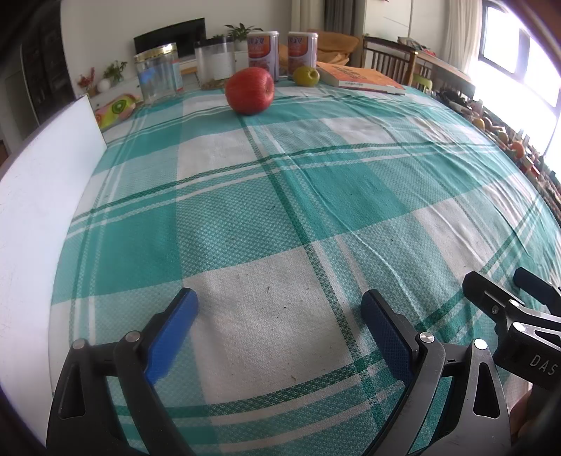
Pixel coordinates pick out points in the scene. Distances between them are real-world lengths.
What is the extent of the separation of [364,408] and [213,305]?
10.0cm

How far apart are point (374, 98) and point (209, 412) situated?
0.507m

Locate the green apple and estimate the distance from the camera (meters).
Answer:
[306, 75], 0.333 meters

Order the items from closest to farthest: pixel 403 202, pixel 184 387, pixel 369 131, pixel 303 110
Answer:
pixel 184 387
pixel 403 202
pixel 369 131
pixel 303 110

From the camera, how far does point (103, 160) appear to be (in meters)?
0.221

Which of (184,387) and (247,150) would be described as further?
(247,150)

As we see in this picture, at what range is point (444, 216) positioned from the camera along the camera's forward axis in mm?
154

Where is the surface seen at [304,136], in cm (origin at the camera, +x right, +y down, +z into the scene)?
(2.9, -10.5, 22.2)

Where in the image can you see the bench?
(447, 74)

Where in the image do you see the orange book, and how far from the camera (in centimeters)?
(358, 79), 36.4 centimeters

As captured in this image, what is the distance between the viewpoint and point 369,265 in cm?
12.6

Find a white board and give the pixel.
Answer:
[39,218]

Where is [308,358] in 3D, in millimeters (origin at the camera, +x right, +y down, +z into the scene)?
(16, 63, 95)

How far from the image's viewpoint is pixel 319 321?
0.107 meters

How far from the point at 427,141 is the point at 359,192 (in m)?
0.196

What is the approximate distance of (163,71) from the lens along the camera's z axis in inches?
11.59

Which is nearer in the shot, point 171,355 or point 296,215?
point 171,355

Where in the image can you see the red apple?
[250,90]

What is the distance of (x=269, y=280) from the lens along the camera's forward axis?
12.2cm

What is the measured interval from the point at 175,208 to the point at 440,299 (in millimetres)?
205

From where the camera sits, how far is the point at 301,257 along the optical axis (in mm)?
131

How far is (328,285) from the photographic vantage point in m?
0.119
